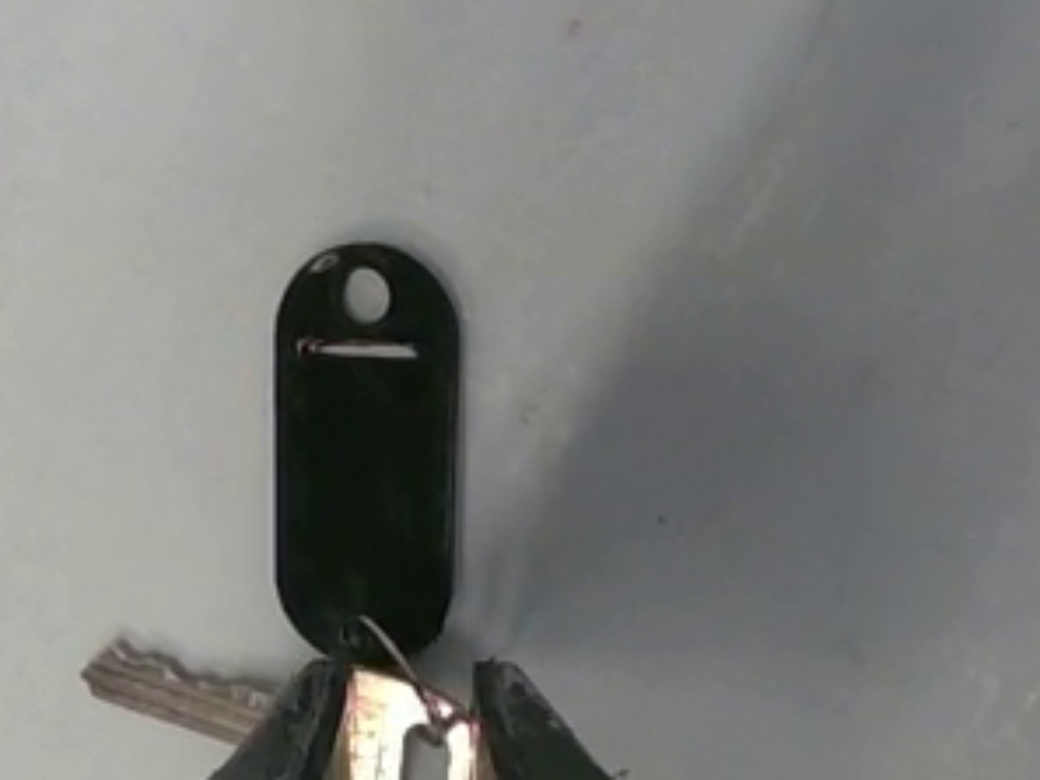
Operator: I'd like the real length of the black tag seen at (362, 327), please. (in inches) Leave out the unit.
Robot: 1.9
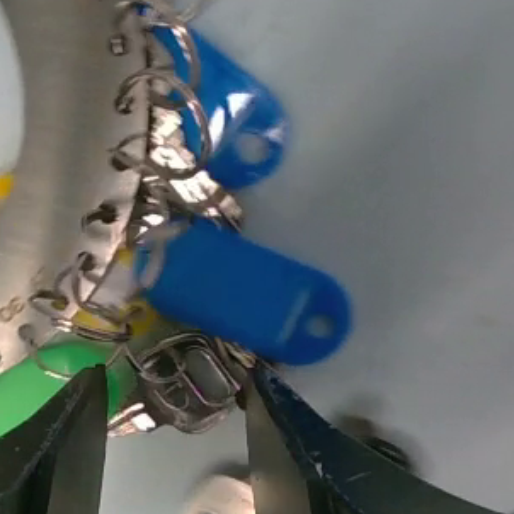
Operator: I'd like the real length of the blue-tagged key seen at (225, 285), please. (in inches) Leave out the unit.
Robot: 1.9
